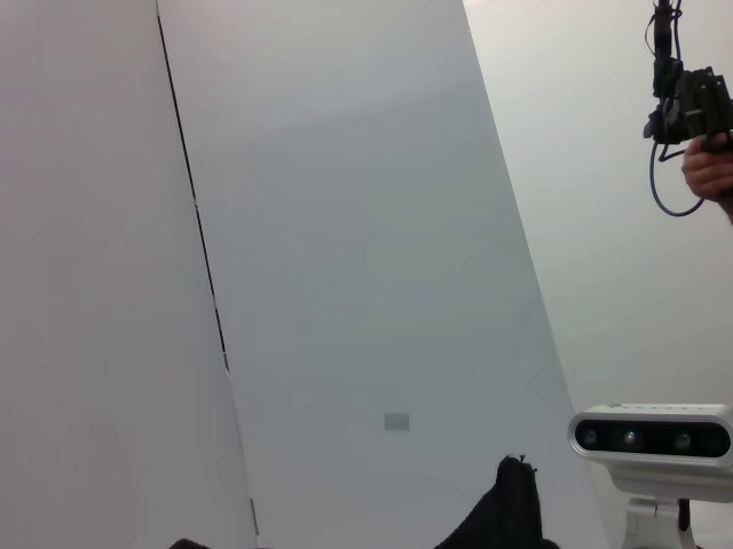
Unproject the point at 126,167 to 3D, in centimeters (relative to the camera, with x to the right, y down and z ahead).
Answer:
(-26.8, -12.7, 80.9)

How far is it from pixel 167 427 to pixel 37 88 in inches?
14.49

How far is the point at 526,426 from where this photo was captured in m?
0.809

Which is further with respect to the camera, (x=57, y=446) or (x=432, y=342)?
(x=432, y=342)

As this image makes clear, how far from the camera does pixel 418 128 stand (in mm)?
886

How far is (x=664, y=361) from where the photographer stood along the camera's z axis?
1.204m

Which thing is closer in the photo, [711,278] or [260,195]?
[260,195]

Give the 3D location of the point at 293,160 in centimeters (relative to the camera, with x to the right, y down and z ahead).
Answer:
(-8.6, -15.5, 92.2)

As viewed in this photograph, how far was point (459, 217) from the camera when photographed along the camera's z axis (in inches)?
33.82

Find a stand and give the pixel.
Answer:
(655,526)

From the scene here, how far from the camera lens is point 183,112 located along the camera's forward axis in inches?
38.24

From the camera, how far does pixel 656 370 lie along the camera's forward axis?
47.50 inches

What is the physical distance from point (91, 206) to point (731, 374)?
99.6 centimetres

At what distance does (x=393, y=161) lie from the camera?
888mm

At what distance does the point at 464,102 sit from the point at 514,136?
0.502 metres

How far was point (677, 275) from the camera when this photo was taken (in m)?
1.215

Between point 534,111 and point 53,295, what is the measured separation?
996mm
